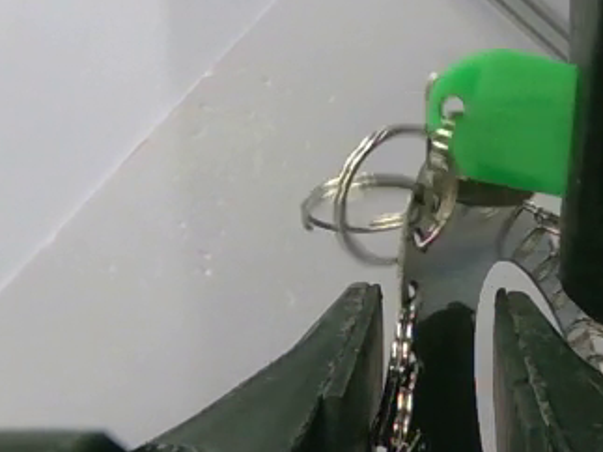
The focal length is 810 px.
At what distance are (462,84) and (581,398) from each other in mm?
59

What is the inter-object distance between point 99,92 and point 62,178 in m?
0.087

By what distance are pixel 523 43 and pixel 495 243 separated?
82.3 cm

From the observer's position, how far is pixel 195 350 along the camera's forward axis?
74.7 cm

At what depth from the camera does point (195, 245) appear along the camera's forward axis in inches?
30.18

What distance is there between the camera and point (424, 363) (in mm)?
122

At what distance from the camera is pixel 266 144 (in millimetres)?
801

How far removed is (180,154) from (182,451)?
717 mm

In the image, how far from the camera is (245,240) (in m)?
0.779

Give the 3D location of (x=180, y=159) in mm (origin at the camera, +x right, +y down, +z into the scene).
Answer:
(-108, -62, 780)

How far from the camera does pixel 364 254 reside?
2.590 ft

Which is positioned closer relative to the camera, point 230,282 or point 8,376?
point 8,376

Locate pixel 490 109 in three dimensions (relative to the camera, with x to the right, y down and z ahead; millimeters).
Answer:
(30, -19, 126)

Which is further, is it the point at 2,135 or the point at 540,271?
the point at 2,135

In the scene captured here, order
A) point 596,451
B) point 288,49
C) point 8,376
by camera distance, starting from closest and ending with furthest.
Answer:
1. point 596,451
2. point 8,376
3. point 288,49

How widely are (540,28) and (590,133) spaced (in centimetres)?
83.1

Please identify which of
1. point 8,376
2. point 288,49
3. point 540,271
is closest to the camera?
point 540,271

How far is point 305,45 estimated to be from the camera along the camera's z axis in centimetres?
83.2

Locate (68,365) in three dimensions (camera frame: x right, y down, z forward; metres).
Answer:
(-0.190, 0.116, 0.722)

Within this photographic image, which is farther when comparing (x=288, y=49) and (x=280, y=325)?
(x=288, y=49)

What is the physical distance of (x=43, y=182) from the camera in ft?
2.455

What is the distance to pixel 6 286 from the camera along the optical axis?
28.52 inches
